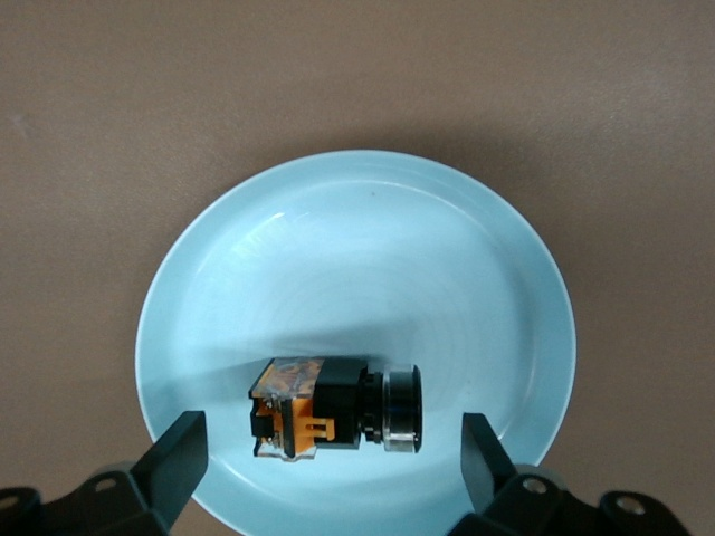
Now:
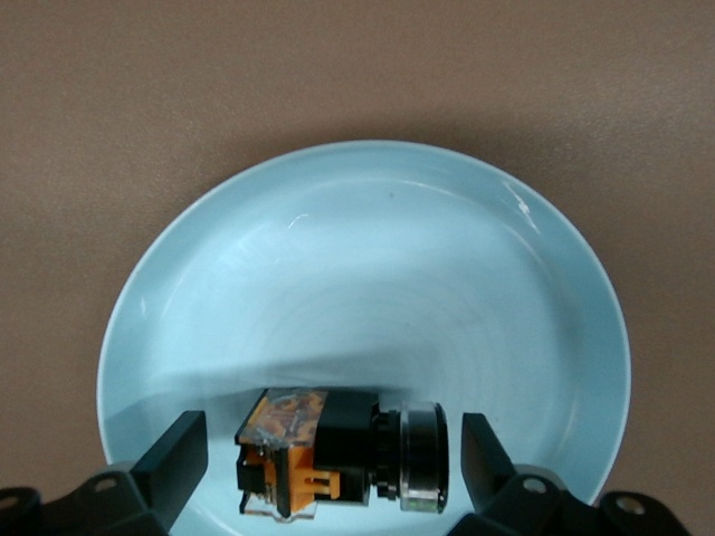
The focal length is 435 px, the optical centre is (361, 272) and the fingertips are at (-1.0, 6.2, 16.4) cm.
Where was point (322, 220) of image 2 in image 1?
[316, 215]
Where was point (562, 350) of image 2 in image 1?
[521, 324]
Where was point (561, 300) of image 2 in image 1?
[519, 282]
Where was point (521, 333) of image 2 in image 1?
[487, 310]
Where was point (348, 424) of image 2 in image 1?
[341, 381]
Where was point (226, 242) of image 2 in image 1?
[237, 236]
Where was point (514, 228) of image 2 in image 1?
[478, 221]
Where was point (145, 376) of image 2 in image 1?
[173, 349]
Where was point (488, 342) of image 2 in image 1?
[459, 317]
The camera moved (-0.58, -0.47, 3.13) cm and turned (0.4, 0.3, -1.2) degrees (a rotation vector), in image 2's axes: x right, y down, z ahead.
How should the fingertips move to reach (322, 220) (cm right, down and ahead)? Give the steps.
In image 1: (316, 215)
Lens distortion: small
With the camera's turn undone = (316, 215) rotated by (-0.4, -0.3, 1.2) degrees = (315, 217)
Parallax in x = 315 − 322 = -7 px, too small to triangulate
Depth ≈ 14.9 cm
Right of the camera = (x − centre x) × depth / focal length = (322 − 361) × 14.9 / 435 = -1.3 cm
Down from the camera = (y − centre y) × depth / focal length = (220 − 272) × 14.9 / 435 = -1.8 cm
From the fingertips = (right, down, depth) − fingertips = (-1.3, -1.8, 14.9) − (-1.0, 6.2, 16.4) = (-0.3, -8.0, -1.5) cm
Would closing now pinch that exact spot? no
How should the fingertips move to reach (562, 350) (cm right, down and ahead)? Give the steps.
In image 1: (521, 324)
Lens distortion: small
With the camera's turn undone = (521, 324) rotated by (-0.4, -0.3, 1.2) degrees = (517, 330)
Parallax in x = 517 − 562 = -45 px
Pixels from centre = 517 − 361 = 156 px
Depth = (focal length × move right − pixels from centre × move ahead) / parallax = (435 × (-0.58) − 156 × 3.13) / (-45) = (-252.3 − 488.28) / (-45) = -740.58 / (-45) = 16.5 cm
Right of the camera = (x − centre x) × depth / focal length = (562 − 361) × 16.5 / 435 = 7.6 cm
Down from the camera = (y − centre y) × depth / focal length = (350 − 272) × 16.5 / 435 = 3.0 cm
From the fingertips = (right, down, depth) − fingertips = (7.6, 3.0, 16.5) − (-1.0, 6.2, 16.4) = (8.6, -3.2, 0.1) cm
Would closing now pinch that exact spot? no
